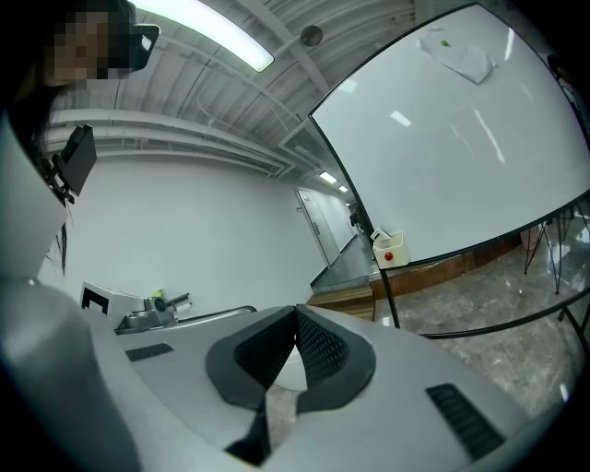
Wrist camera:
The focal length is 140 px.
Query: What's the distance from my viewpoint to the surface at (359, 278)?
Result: around 73.4 in
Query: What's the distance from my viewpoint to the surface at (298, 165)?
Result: around 117.9 in
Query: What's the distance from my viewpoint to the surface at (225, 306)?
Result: around 48.3 in
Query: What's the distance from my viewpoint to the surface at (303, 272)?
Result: around 92.1 in
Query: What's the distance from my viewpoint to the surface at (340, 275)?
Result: around 94.5 in
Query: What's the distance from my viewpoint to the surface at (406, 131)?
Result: around 14.9 in
